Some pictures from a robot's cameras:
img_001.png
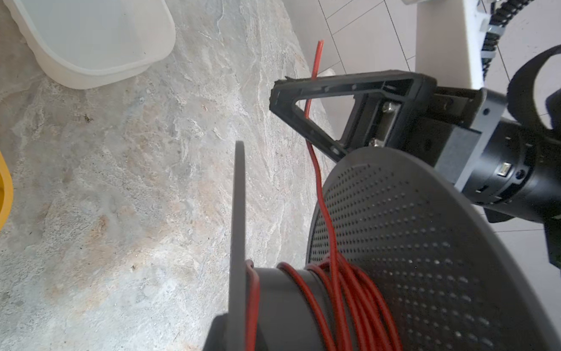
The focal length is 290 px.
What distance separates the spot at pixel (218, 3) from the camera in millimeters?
about 502 millimeters

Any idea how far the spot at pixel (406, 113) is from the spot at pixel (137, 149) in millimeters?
about 303 millimeters

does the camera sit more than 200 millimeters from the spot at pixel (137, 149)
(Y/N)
Y

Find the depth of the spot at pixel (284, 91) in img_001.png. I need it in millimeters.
about 178 millimeters

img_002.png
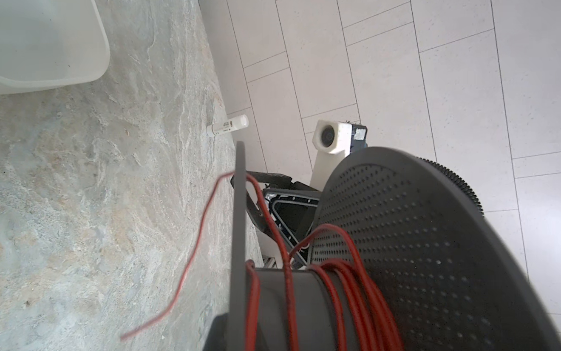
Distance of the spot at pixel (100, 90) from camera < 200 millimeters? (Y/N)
N

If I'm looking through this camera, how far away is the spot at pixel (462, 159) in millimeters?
about 694 millimeters

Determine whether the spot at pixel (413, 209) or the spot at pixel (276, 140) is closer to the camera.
the spot at pixel (413, 209)

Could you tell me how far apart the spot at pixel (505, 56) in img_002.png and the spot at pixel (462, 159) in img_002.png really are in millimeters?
about 197 millimeters

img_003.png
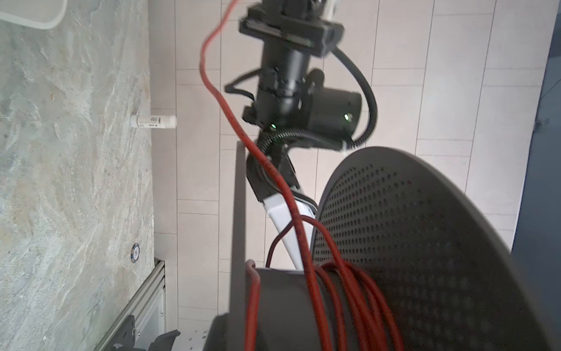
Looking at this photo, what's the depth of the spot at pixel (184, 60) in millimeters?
about 717 millimeters

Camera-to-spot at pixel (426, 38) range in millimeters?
about 766 millimeters

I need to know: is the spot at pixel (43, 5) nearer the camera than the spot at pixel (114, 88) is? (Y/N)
Y

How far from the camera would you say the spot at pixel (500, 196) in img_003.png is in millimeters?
about 863 millimeters

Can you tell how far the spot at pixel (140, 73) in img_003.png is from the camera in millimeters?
about 591 millimeters

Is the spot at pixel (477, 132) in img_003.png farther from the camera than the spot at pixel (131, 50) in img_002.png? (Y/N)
Y

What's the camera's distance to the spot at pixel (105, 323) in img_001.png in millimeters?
about 282 millimeters

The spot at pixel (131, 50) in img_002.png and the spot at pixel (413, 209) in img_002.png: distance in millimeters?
about 491 millimeters

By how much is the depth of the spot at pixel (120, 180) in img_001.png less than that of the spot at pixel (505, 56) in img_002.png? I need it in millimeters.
309 millimeters

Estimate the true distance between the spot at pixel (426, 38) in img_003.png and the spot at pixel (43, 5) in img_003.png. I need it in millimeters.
about 798 millimeters

